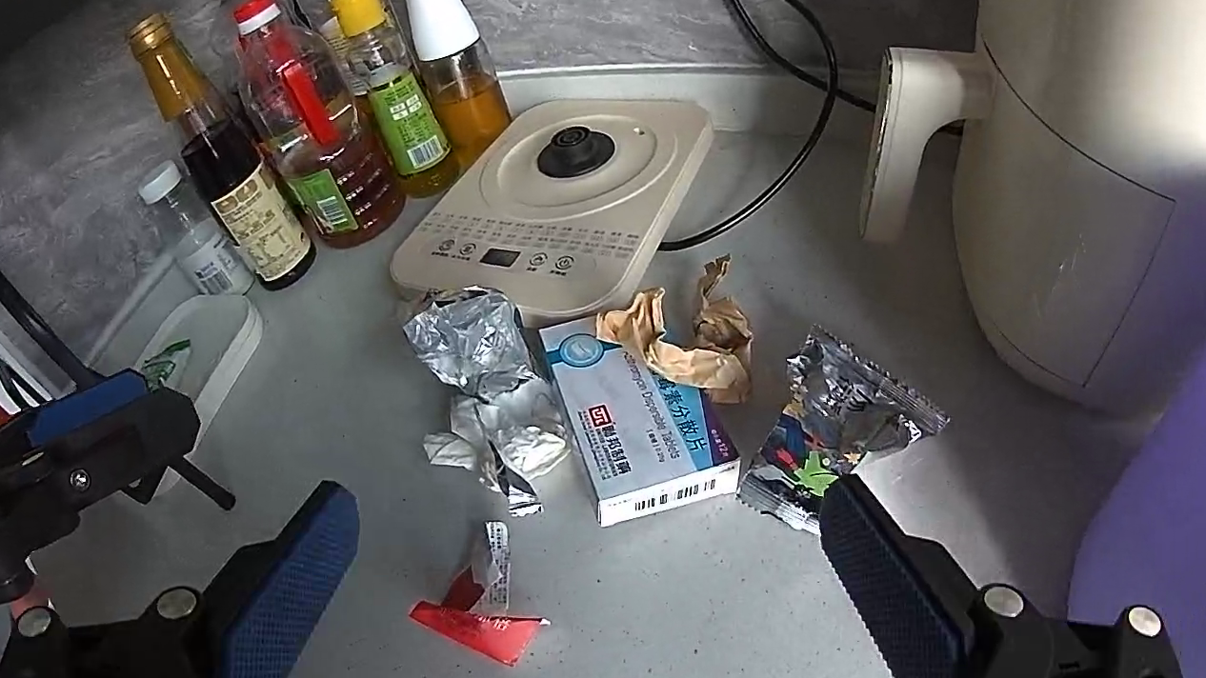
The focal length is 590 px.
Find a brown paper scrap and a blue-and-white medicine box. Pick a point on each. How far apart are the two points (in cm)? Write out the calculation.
Brown paper scrap: pixel (725, 334), depth ≈ 28.0 cm
Blue-and-white medicine box: pixel (645, 430), depth ≈ 24.9 cm
Gap across the image ≈ 5.8 cm
Depth gap = 28.0 - 24.9 = 3.1 cm
Straight-line distance = √(gap across the image² + depth gap²) = √(5.8² + 3.1²) = 6.6 cm
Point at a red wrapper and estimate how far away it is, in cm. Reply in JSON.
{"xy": [476, 619], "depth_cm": 20.4}
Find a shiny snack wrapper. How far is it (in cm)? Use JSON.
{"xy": [837, 421], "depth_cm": 21.6}
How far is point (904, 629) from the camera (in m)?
0.071
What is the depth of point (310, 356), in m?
0.378
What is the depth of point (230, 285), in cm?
43.8
